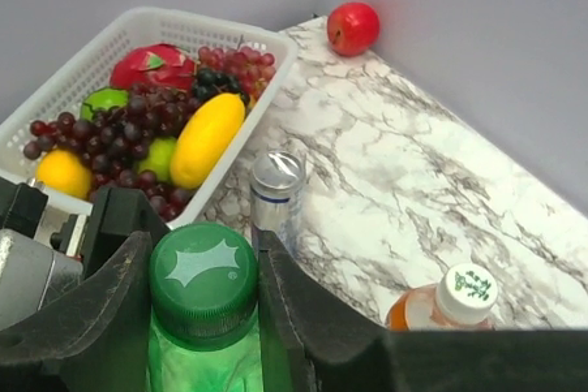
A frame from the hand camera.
Starting at the camera, which would the arm touch after the longer straight move, the dark green cap seen at x=204, y=265 or the orange bottle seen at x=453, y=304?
the orange bottle
After a horizontal flip (left swapped with right), which half of the image would the dark green cap seen at x=204, y=265 be in, left or right?
right
After a horizontal flip of the picture, would the orange bottle seen at x=453, y=304 sit further to the left or right than the dark green cap seen at x=204, y=265?
left
If the gripper were lined up over the green bottle seen at x=204, y=350 but meant to reach the orange bottle seen at x=453, y=304, which way should it shift in the image, left or right?
right
Assuming they are the same real size, which would fill less of this camera's frame, the orange bottle seen at x=453, y=304 or the green bottle seen at x=204, y=350?
the orange bottle
